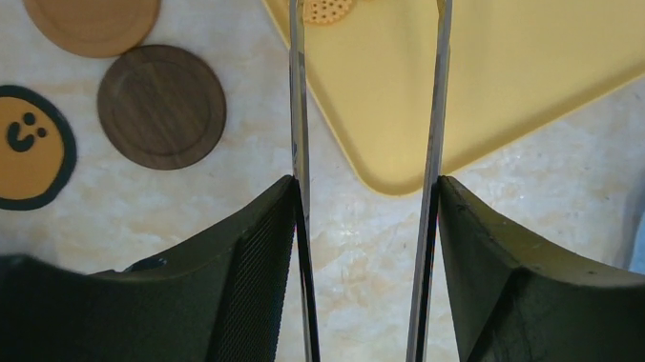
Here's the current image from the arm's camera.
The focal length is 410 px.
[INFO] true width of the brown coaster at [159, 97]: 9.0 cm
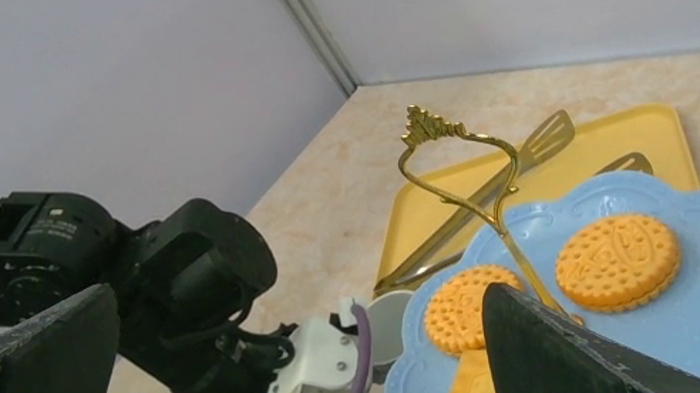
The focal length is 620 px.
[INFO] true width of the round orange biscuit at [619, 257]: 4.6 cm
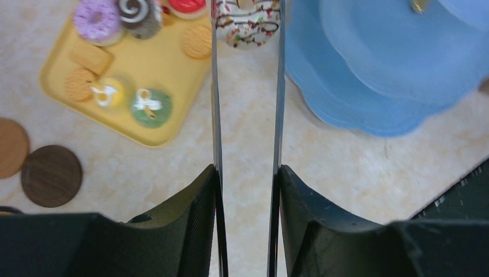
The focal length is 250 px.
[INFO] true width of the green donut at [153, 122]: 5.3 cm
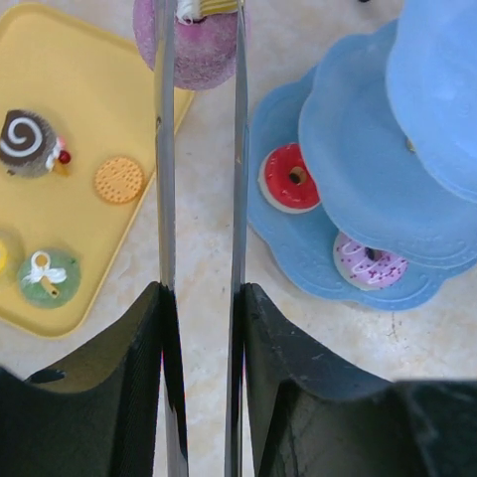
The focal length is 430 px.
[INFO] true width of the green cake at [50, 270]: 5.4 cm
